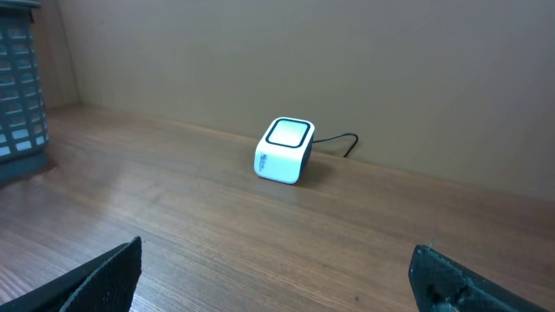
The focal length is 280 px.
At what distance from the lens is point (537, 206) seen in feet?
1.60

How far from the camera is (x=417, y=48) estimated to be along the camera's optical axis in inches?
19.81

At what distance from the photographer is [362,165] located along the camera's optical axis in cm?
60.1

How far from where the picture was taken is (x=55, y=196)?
443mm

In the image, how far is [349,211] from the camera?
446 mm

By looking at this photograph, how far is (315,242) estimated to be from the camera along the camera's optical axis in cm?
37.9

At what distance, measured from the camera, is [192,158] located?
1.941 ft

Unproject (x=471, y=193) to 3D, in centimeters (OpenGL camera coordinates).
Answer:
(36.4, -7.2, -51.7)

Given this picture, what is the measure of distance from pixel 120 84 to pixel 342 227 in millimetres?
778

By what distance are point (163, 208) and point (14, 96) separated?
0.31 metres

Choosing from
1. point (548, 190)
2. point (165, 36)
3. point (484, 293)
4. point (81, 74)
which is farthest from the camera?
point (81, 74)

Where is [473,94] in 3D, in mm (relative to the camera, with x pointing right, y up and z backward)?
(353, 108, -494)

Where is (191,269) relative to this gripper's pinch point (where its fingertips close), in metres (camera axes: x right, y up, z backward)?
(-0.097, -0.099, -0.230)

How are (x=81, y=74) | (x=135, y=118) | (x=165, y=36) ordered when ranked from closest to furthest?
(x=165, y=36), (x=135, y=118), (x=81, y=74)

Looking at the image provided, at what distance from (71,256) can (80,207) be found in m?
0.11

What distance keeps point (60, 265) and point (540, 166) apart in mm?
746

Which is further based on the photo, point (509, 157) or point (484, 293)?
point (509, 157)

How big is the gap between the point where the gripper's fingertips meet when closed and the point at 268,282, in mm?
246

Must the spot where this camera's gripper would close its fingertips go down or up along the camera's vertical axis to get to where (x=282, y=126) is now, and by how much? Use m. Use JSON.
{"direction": "up", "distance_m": 0.092}

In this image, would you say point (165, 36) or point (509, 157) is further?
point (165, 36)

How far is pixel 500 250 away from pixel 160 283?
1.446 ft

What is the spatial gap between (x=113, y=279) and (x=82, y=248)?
33.8cm

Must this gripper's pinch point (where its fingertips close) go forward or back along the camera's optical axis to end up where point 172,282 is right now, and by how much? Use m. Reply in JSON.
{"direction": "forward", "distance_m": 0.213}

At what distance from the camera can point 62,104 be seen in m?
0.89

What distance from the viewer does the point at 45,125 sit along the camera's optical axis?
512 millimetres

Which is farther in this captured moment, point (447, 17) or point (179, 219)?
point (447, 17)

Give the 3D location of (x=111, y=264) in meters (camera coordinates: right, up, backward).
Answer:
(-0.047, -0.031, -0.080)
